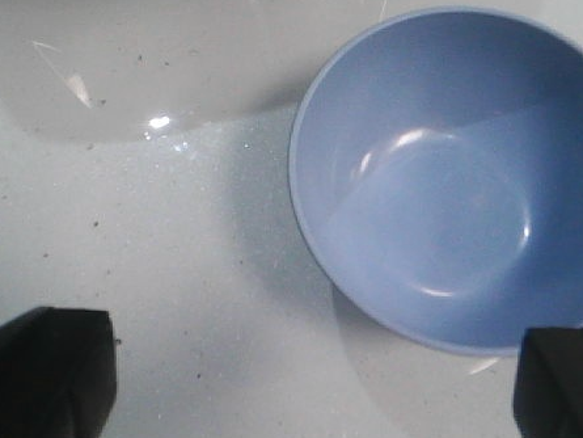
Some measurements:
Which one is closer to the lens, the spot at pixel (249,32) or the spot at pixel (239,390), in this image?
the spot at pixel (239,390)
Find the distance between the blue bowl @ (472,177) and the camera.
11.1 in
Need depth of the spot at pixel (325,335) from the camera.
10.5 in
